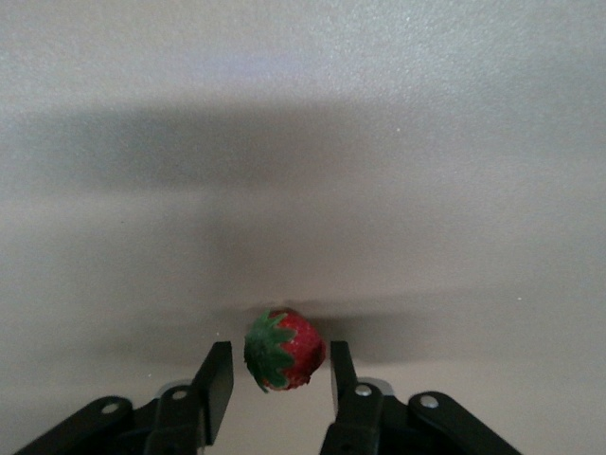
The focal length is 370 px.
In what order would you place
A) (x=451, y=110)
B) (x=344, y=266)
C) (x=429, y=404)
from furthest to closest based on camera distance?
(x=344, y=266) → (x=451, y=110) → (x=429, y=404)

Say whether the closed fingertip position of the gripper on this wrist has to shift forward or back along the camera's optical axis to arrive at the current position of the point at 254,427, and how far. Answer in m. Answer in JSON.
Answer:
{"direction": "forward", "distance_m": 0.019}

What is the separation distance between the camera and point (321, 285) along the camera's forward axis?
0.154m

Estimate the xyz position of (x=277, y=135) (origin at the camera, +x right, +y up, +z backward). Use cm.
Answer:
(-1.0, 3.4, -13.3)

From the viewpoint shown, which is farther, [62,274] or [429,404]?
[62,274]

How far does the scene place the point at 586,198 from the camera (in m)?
0.138

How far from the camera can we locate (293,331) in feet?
0.496

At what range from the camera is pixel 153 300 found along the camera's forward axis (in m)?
0.159

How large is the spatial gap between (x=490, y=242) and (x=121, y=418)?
0.142m

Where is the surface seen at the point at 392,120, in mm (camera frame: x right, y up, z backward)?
(31, 39, -131)

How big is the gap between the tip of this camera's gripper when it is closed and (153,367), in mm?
61

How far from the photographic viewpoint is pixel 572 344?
161mm

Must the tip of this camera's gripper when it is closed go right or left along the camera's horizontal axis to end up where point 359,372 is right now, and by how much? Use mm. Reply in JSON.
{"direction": "right", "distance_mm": 36}

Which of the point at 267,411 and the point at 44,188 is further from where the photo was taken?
the point at 267,411

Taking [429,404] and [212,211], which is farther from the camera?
[212,211]

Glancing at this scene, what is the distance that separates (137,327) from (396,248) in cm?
11.9

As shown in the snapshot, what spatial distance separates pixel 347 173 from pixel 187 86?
0.065 m

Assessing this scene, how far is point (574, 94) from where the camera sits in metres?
0.126

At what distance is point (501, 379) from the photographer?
169 millimetres

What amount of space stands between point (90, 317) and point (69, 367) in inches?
1.29

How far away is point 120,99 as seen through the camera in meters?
0.130

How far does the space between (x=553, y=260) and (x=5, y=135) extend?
0.219 m

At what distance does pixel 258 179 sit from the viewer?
0.139 metres

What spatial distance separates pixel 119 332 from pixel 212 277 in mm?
54

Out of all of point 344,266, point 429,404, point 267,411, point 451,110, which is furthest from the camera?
point 267,411

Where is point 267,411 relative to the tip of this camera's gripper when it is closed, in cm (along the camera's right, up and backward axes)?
(-0.8, -3.0, -1.6)

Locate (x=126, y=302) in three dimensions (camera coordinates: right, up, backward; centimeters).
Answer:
(-7.9, -3.2, -16.0)
